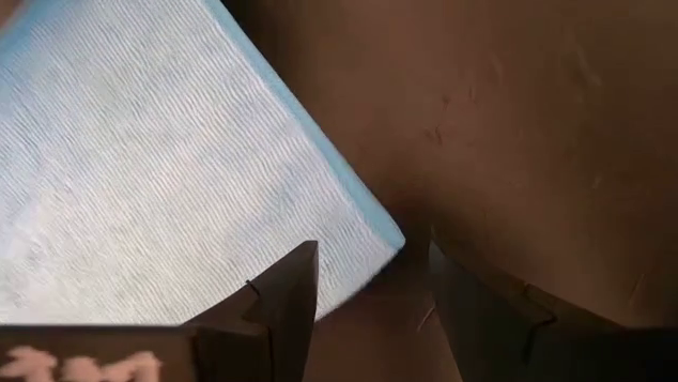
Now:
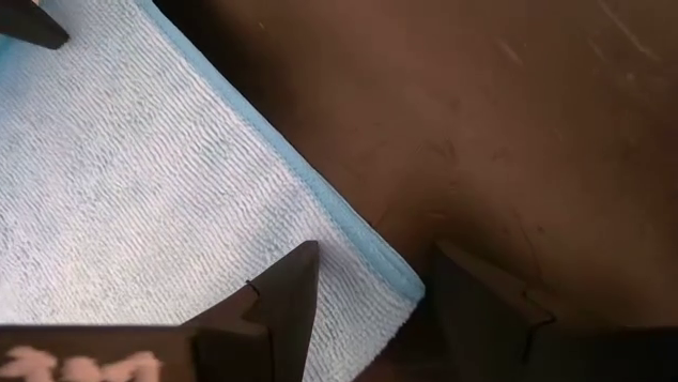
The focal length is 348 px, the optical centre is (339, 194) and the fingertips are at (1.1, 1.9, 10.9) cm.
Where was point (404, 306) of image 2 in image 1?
[388, 251]
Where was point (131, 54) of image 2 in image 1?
[169, 11]
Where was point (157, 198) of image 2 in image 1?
[187, 146]
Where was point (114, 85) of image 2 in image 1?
[150, 36]
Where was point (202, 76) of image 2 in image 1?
[235, 41]
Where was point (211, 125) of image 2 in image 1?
[241, 89]
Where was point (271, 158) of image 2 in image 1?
[291, 123]
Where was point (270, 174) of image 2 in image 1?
[289, 137]
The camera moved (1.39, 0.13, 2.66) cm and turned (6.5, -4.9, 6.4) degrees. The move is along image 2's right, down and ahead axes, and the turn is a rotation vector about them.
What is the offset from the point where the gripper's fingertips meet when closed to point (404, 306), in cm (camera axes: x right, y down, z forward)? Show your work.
Match in image 1: (388, 251)
Lens distortion: small
Without the rotation = (388, 251) rotated by (-6.5, 4.9, -6.4) degrees = (429, 286)
Disparity in x = 429 - 404 = 25 px
Pixels from centre = 429 - 339 = 90 px
Depth = (focal length * move right - pixels from centre * move ahead) / disparity = (348 * 1.39 - 90 * 2.66) / 25 = (483.72 - 239.4) / 25 = 244.32 / 25 = 9.8 cm
Right of the camera = (x - centre x) * depth / focal length = (404 - 339) * 9.8 / 348 = 1.8 cm
Down from the camera = (y - centre y) * depth / focal length = (306 - 194) * 9.8 / 348 = 3.2 cm
Offset = (right, down, depth) - fingertips = (1.8, 3.2, 9.8) - (1.1, 1.9, 10.9) = (0.7, 1.3, -1.1) cm
Would closing now pinch that exact spot? yes
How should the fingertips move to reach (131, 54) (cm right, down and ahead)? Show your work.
Match in image 1: (169, 11)
Lens distortion: small
Without the rotation = (169, 11) rotated by (-6.5, 4.9, -6.4) degrees = (196, 81)
Disparity in x = 196 - 131 = 65 px
Pixels from centre = 196 - 339 = -143 px
Depth = (focal length * move right - pixels from centre * move ahead) / disparity = (348 * 1.39 - (-143) * 2.66) / 65 = (483.72 - (-380.38)) / 65 = 864.1 / 65 = 13.3 cm
Right of the camera: about -8.1 cm
Down from the camera: about -5.5 cm
Offset = (right, down, depth) - fingertips = (-8.1, -5.5, 13.3) - (1.1, 1.9, 10.9) = (-9.2, -7.4, 2.4) cm
Would closing now pinch that exact spot? no
